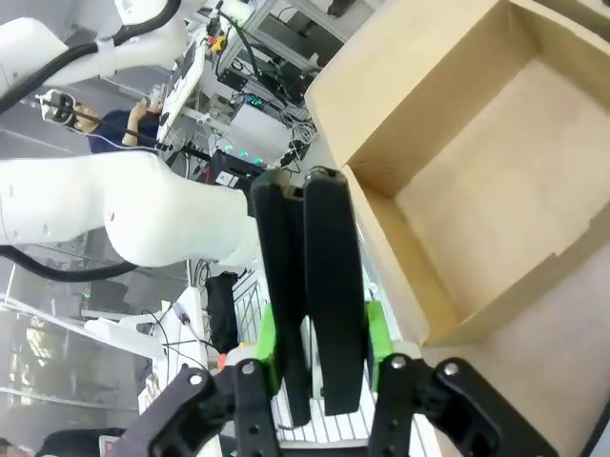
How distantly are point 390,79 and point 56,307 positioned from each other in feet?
10.30

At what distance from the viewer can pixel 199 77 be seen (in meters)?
1.65

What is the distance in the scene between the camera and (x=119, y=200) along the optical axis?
334 millimetres

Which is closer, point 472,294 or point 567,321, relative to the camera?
point 567,321

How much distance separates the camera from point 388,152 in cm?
31.4

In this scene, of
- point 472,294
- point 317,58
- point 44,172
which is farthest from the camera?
point 317,58

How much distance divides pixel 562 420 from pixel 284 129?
80.64 inches

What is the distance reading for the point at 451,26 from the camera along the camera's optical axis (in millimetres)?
252

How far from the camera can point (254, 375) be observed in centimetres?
10.7

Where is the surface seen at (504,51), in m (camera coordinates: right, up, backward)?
(0.186, 0.171, -0.249)

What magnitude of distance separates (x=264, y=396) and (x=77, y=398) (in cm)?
290.3

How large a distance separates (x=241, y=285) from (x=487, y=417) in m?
0.79

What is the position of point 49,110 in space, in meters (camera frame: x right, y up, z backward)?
(-1.399, 0.680, -1.410)

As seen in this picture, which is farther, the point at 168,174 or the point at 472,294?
the point at 168,174

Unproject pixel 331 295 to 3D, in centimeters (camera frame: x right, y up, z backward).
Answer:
(1.0, -2.3, -12.8)

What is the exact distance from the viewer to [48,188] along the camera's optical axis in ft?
1.07

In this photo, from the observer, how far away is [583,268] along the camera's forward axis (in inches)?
7.80

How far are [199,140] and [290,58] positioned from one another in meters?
0.85

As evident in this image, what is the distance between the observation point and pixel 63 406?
1.94 meters

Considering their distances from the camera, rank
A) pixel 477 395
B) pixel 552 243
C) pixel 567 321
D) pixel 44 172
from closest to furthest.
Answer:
pixel 477 395
pixel 567 321
pixel 552 243
pixel 44 172

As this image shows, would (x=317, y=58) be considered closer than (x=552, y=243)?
No

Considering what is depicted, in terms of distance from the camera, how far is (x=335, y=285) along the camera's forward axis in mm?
126

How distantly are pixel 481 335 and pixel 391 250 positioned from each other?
0.346 ft
